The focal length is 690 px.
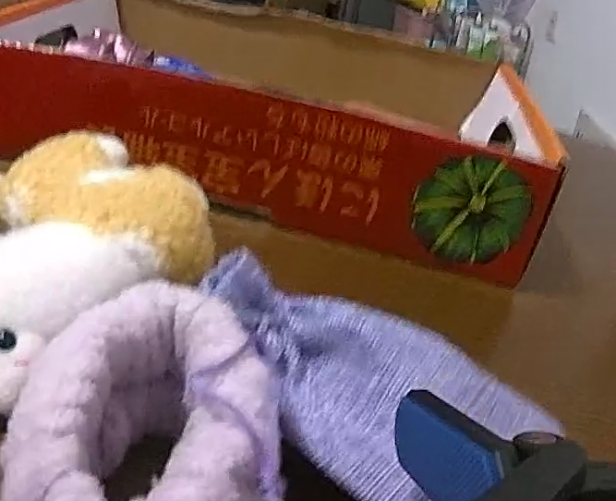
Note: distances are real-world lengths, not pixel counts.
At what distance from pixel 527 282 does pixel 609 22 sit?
4.348 feet

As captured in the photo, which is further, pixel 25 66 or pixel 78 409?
pixel 25 66

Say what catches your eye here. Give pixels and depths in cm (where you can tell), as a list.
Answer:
- fluffy purple ring (143, 437)
- red box (263, 169): 33.9 cm

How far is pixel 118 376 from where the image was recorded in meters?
0.172

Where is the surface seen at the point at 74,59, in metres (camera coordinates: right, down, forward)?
(-0.116, -0.097, 0.323)

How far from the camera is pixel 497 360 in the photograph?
29.5 centimetres

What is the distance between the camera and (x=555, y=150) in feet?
1.097

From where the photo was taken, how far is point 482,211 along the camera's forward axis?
0.333m

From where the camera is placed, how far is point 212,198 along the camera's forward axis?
0.353 metres

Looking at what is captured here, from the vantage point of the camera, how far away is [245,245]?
333mm

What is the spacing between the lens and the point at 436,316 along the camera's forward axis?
1.032 ft

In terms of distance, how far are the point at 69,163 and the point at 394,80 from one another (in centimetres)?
33.7

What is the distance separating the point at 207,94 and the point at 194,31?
0.790 feet

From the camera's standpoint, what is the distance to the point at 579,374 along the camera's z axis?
0.976 feet

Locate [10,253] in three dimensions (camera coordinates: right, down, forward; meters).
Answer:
(-0.094, 0.001, 0.204)

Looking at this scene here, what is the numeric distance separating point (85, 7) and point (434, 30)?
1.957 m

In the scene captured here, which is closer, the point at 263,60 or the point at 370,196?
the point at 370,196
